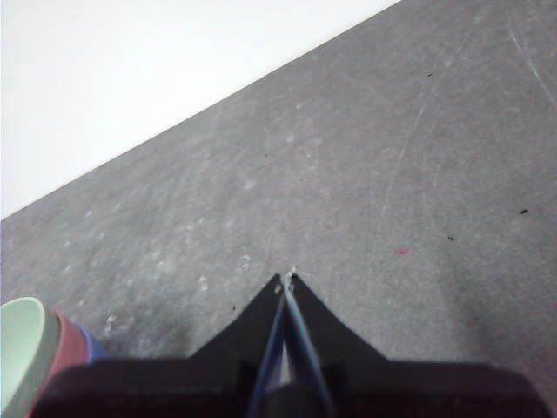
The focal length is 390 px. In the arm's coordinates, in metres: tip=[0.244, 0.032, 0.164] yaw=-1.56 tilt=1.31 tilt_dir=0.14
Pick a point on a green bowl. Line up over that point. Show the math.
Green bowl: pixel (30, 326)
Where the gripper would land: below the picture
Offset right in the picture ≈ -0.258 m
Offset up in the picture ≈ 0.102 m
Picture right, in the arm's axes = (cos(yaw), sin(yaw)) = (cos(-1.56), sin(-1.56)) = (0.011, -1.000)
Picture up, in the arm's axes = (-sin(yaw), cos(yaw)) = (1.000, 0.011)
Move = offset right × picture right + offset up × picture up = -0.258 × (0.011, -1.000) + 0.102 × (1.000, 0.011) = (0.099, 0.259) m
Goal = tip + move = (0.244, 0.032) + (0.099, 0.259) = (0.343, 0.291) m
Length of the move = √(0.099² + 0.259²) = 0.277 m
Lined up before moving (within 0.02 m)? 0.277 ≥ 0.02, so no
